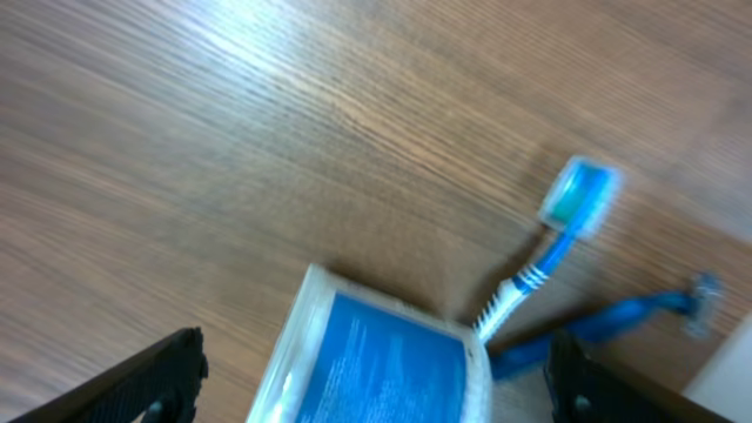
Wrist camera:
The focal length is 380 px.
<question>Would nudging the camera leftward bring the toothbrush at x=572, y=197 closer to the middle of the view?</question>
<answer>No</answer>
<question>Is a small leftward camera yaw a good way to centre the toothbrush at x=572, y=197?</question>
<answer>No</answer>
<question>Going to the razor at x=623, y=317 and then back again, does the gripper move rightward first, in the camera's view?</question>
<answer>Yes</answer>
<question>If something were placed exactly halfway between the razor at x=623, y=317 and the jar at x=376, y=358, would it appear to the left of the razor at x=623, y=317?</question>
<answer>Yes</answer>
